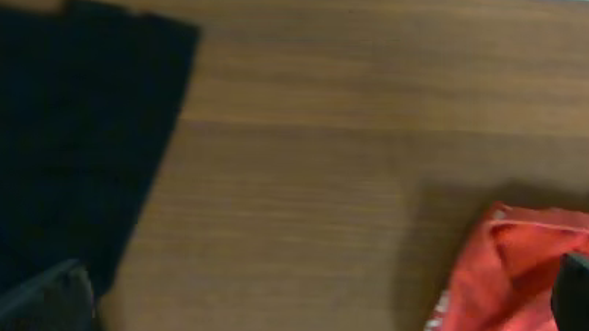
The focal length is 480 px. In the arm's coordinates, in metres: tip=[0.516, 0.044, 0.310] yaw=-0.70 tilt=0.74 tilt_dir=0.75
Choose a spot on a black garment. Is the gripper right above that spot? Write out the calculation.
Black garment: pixel (21, 104)
Spot straight below the gripper: (281, 257)
Gap right in the picture ≈ -0.224 m
Gap up in the picture ≈ 0.121 m
Picture right, in the arm's axes = (cos(yaw), sin(yaw)) = (cos(-0.70), sin(-0.70)) = (0.765, -0.644)
Picture up, in the arm's axes = (-sin(yaw), cos(yaw)) = (0.644, 0.765)
Move = gap right · picture right + gap up · picture up = -0.224 · (0.765, -0.644) + 0.121 · (0.644, 0.765) = (-0.093, 0.237) m
Goal = tip + move = (0.516, 0.044) + (-0.093, 0.237) = (0.423, 0.281) m
Length of the move = √((-0.093)² + 0.237²) = 0.255 m
Lined up (within 0.02 m)? 0.255 ≥ 0.02, so no
